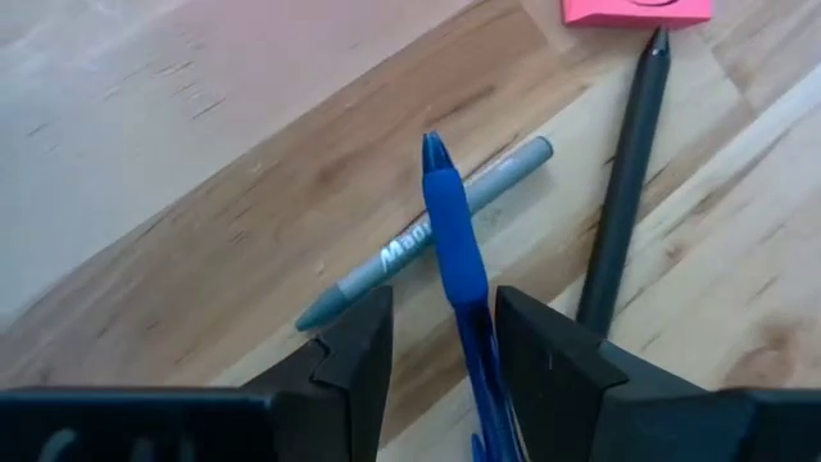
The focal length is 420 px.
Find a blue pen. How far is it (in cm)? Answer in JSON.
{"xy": [459, 263], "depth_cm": 11.0}
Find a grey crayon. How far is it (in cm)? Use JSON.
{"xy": [503, 175], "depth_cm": 12.5}
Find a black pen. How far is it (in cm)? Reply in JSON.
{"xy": [620, 209], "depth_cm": 12.7}
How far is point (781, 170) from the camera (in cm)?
14.4
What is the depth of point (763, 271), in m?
0.14
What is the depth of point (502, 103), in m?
0.13
